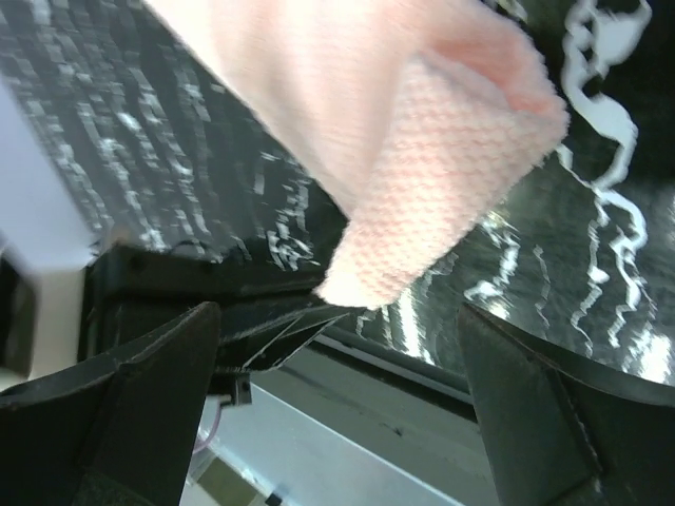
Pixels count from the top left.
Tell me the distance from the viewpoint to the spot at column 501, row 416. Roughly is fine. Close to 4 in.
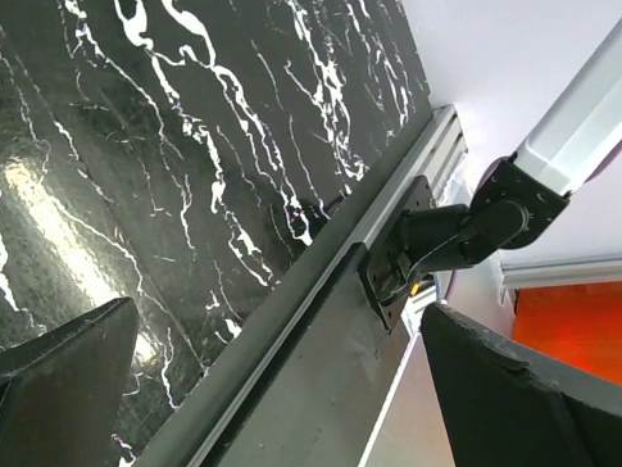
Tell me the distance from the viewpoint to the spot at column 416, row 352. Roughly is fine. Close to 20 in.
